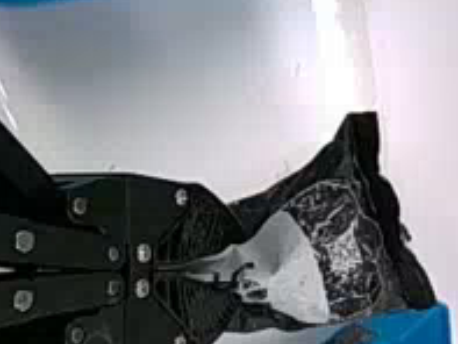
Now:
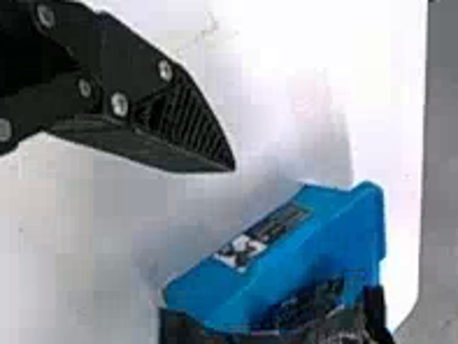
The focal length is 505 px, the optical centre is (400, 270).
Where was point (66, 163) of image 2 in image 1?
hidden
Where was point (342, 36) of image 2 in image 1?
[405, 163]
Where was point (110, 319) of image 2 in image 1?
out of view
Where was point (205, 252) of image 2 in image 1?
out of view
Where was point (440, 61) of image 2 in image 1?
out of view
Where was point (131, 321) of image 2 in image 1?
out of view
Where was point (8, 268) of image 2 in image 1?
out of view
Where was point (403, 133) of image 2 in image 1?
out of view
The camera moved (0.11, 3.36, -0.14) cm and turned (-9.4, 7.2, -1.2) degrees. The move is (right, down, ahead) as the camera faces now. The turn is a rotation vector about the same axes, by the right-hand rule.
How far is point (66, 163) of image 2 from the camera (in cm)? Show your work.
Same point in image 1: hidden, so can't triangulate
Estimated depth: about 31.1 cm
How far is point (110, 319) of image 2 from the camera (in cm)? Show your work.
Same point in image 1: out of view, so can't triangulate
Estimated depth: about 38.9 cm
